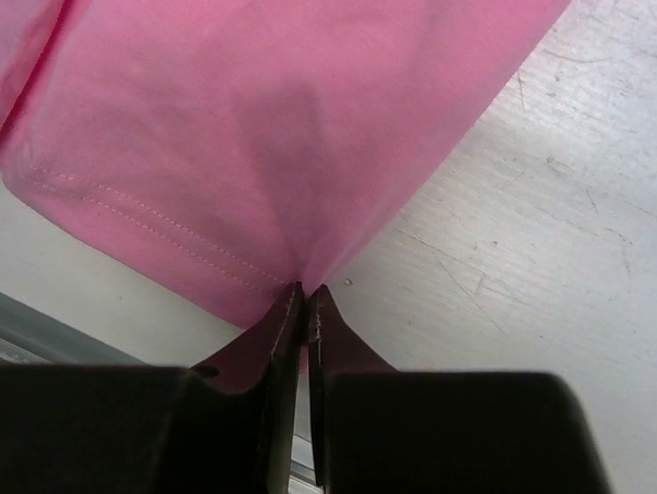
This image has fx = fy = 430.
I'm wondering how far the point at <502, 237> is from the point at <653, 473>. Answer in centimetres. Close to 10.4 cm.
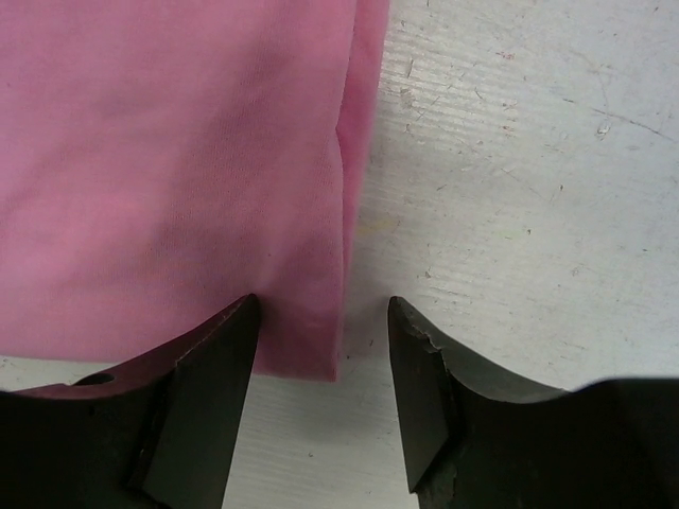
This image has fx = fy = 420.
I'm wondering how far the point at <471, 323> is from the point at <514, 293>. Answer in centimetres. Close to 1.9 cm.
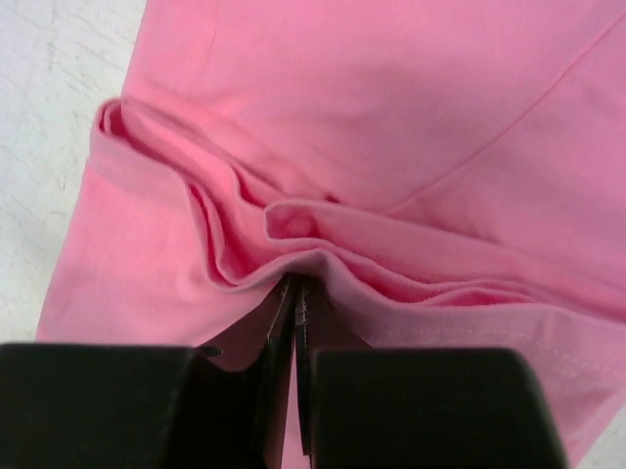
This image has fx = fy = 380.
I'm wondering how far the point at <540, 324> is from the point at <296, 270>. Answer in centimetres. Close to 8.1 cm.
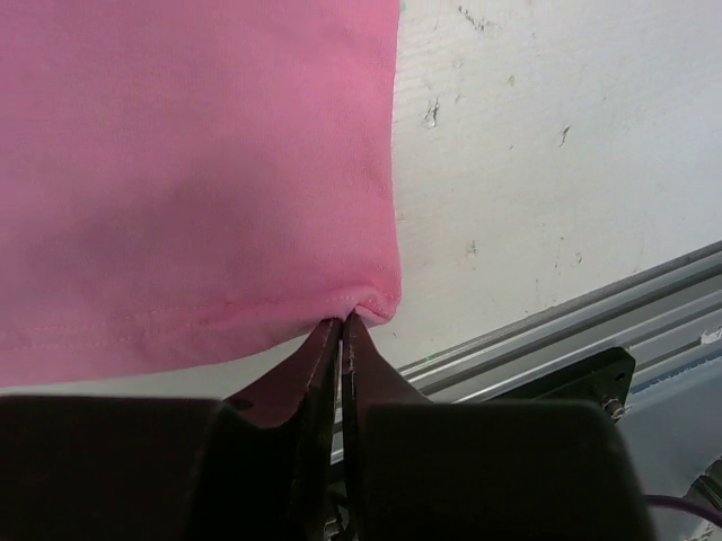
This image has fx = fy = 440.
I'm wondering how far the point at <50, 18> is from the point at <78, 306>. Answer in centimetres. Close to 7.6 cm.
